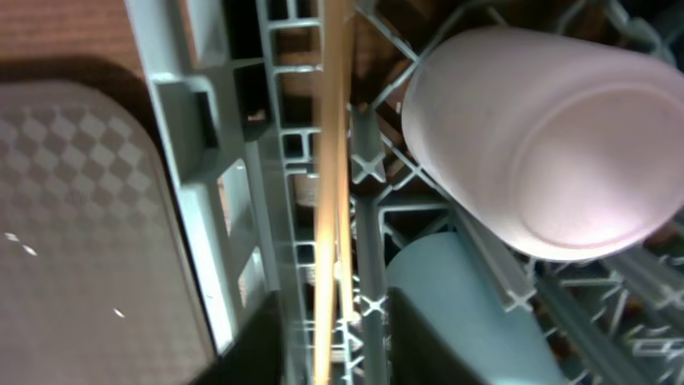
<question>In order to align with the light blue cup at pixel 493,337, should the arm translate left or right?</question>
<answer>right</answer>
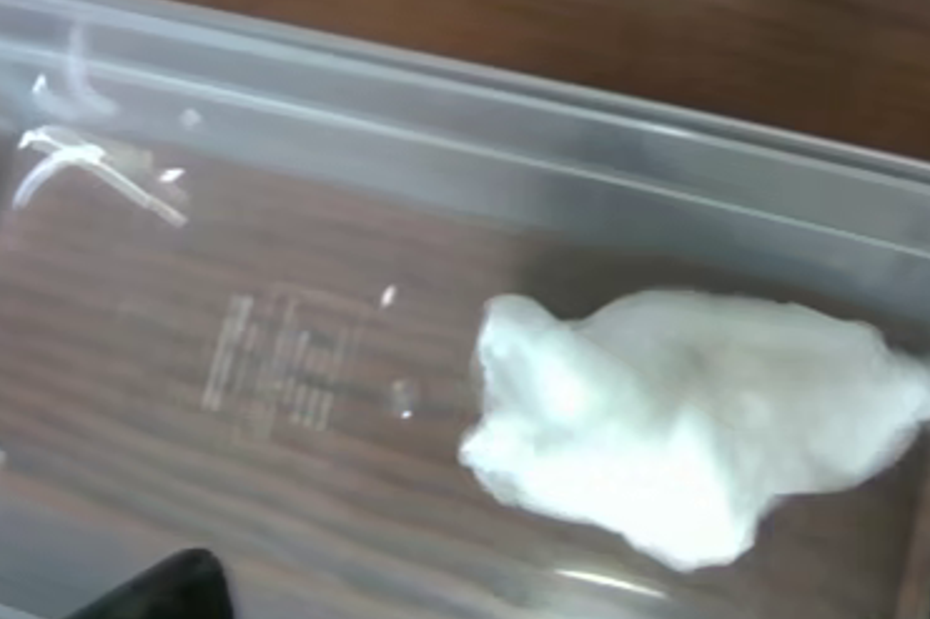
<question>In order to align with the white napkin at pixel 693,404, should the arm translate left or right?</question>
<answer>right</answer>
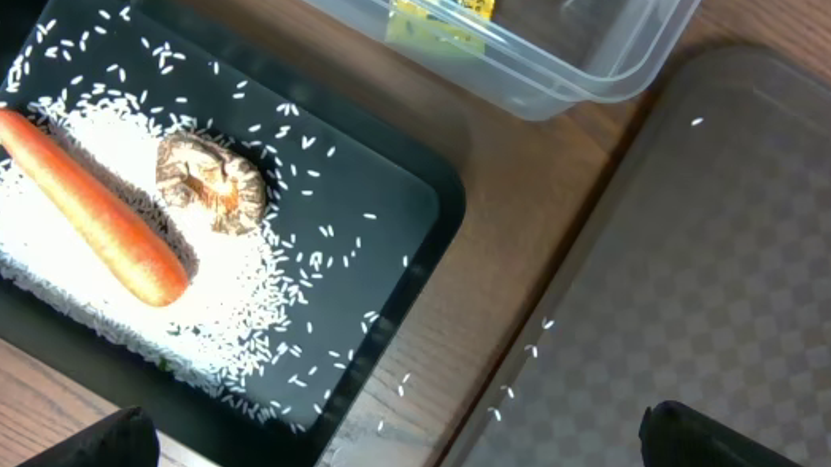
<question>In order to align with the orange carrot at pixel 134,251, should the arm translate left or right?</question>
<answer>left</answer>
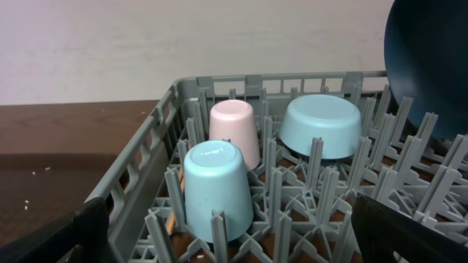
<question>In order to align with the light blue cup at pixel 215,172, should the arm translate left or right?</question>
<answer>left</answer>
